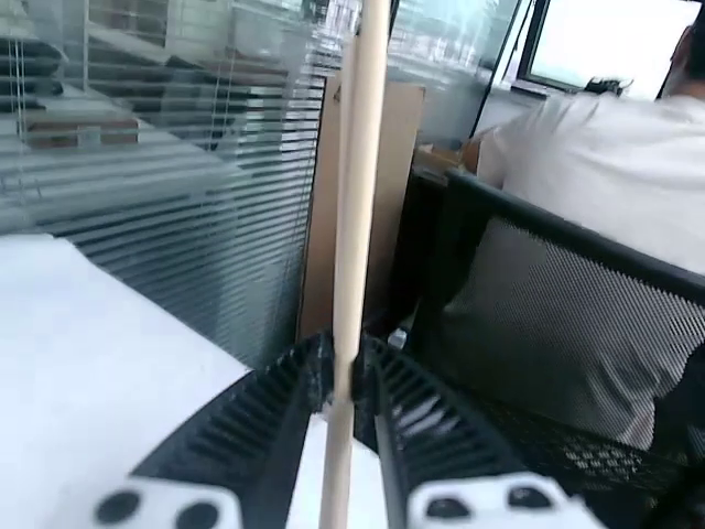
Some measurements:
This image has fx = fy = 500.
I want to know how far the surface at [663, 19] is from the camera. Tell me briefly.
177.9cm, roughly.
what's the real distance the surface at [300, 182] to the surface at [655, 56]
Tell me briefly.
Looks like 152.4cm.
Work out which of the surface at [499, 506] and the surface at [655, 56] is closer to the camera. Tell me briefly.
The surface at [499, 506], it seems.
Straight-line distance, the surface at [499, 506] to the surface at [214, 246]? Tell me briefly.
Estimated: 94.8cm.
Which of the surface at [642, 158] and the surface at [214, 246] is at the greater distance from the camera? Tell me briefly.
Farther: the surface at [214, 246]
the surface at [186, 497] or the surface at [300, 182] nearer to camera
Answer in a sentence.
That's the surface at [186, 497].
